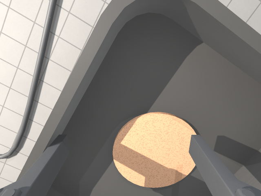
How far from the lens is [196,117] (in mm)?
144

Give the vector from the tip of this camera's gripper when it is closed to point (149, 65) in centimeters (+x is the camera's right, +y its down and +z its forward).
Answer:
(1.7, -6.4, 0.8)

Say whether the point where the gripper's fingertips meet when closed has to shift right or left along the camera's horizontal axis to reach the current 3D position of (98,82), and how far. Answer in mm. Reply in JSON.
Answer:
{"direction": "left", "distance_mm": 27}

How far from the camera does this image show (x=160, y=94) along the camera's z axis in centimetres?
13.7

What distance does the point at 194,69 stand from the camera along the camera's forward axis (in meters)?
0.13

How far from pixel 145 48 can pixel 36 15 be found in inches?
3.53

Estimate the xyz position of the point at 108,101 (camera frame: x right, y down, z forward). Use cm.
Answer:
(-2.0, 0.3, 13.8)

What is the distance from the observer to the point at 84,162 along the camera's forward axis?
6.22 inches

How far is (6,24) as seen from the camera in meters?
0.12

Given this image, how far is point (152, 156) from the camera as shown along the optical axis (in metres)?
0.15

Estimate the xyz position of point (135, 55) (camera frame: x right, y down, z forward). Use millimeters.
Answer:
(5, -35, 126)

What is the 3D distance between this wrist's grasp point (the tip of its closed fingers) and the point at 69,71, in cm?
8.0

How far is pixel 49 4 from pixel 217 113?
0.17 m

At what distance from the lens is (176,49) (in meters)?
0.12

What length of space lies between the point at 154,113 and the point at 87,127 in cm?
6.4

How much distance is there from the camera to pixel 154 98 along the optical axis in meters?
0.14

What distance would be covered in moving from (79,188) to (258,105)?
20.0 centimetres

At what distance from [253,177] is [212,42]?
0.13 metres

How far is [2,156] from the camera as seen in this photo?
15.4 centimetres

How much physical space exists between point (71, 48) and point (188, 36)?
3.78 inches

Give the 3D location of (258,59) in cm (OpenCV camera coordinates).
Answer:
(7.8, -2.3, 9.3)
